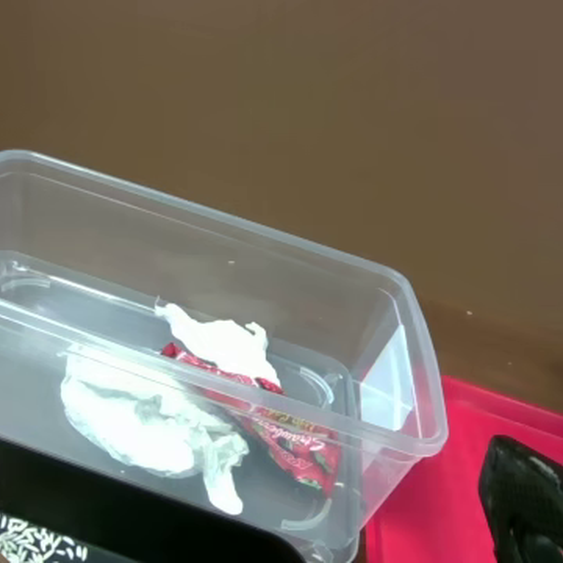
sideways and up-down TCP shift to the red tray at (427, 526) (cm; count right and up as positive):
(12, -20)
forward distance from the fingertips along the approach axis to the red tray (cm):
15
